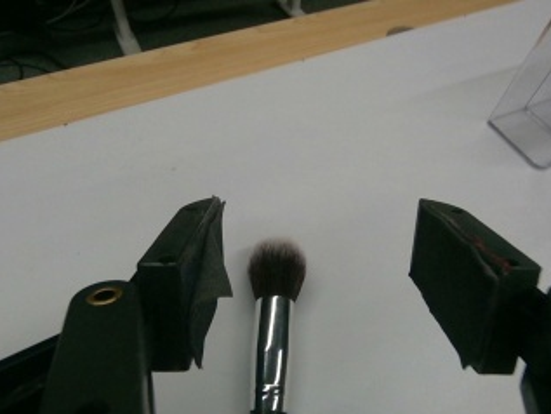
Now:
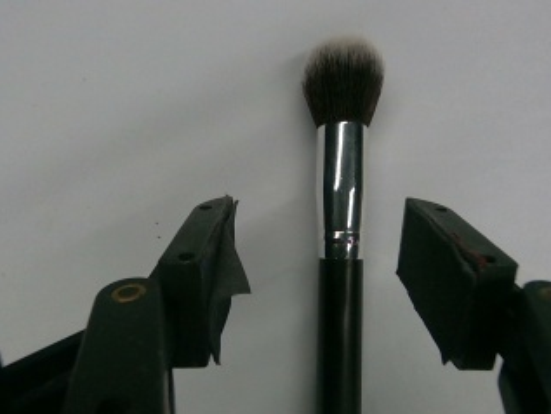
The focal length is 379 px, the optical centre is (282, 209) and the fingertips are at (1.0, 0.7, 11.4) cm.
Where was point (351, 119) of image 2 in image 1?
[281, 294]
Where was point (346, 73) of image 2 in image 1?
[277, 262]
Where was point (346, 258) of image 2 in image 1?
[273, 409]
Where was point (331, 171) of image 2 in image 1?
[264, 334]
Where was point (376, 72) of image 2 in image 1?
[299, 262]
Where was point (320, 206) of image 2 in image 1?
[253, 364]
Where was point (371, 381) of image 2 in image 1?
out of view
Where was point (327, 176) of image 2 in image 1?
[261, 339]
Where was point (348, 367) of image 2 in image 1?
out of view
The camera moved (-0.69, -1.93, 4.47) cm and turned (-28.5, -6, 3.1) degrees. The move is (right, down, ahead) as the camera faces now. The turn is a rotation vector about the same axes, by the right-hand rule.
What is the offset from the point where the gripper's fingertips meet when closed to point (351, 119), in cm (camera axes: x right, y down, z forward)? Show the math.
In image 1: (281, 294)
Lens distortion: small
Without the rotation = (281, 294) rotated by (28.5, 6, -3.1) degrees = (321, 100)
Parallax in x = 321 - 351 = -30 px
Pixels from centre = 321 - 282 = 39 px
Depth = (focal length * move right - pixels from centre * move ahead) / parallax = (379 * (-0.69) - 39 * 4.47) / (-30) = (-261.51 - 174.33) / (-30) = -435.84 / (-30) = 14.5 cm
Right of the camera = (x - centre x) * depth / focal length = (351 - 282) * 14.5 / 379 = 2.6 cm
Down from the camera = (y - centre y) * depth / focal length = (119 - 209) * 14.5 / 379 = -3.4 cm
From the fingertips = (right, down, depth) - fingertips = (2.6, -3.4, 14.5) - (1.0, 0.7, 11.4) = (1.6, -4.1, 3.1) cm
Is that point where the fingertips would close? no
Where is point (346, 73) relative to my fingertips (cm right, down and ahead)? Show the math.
In image 1: (277, 262)
Lens distortion: small
Without the rotation = (277, 262) rotated by (28.5, 6, -3.1) degrees = (316, 66)
Parallax in x = 316 - 346 = -30 px
Pixels from centre = 316 - 282 = 34 px
Depth = (focal length * move right - pixels from centre * move ahead) / parallax = (379 * (-0.69) - 34 * 4.47) / (-30) = (-261.51 - 151.98) / (-30) = -413.49 / (-30) = 13.8 cm
Right of the camera = (x - centre x) * depth / focal length = (346 - 282) * 13.8 / 379 = 2.3 cm
Down from the camera = (y - centre y) * depth / focal length = (73 - 209) * 13.8 / 379 = -5.0 cm
From the fingertips = (right, down, depth) - fingertips = (2.3, -5.0, 13.8) - (1.0, 0.7, 11.4) = (1.3, -5.7, 2.4) cm
Is that point where the fingertips would close? no
